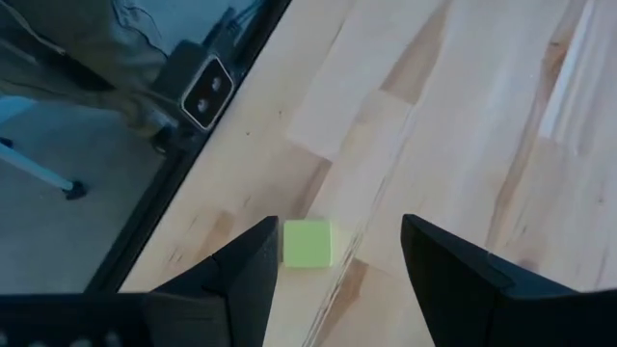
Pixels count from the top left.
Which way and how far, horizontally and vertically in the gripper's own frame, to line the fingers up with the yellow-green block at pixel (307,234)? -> It's 16 mm to the left and 49 mm down.
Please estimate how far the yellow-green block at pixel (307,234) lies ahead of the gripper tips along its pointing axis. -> I'd say 77 mm.
